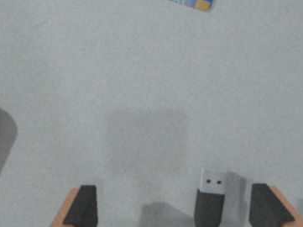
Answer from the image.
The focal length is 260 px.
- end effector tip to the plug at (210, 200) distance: 20 mm
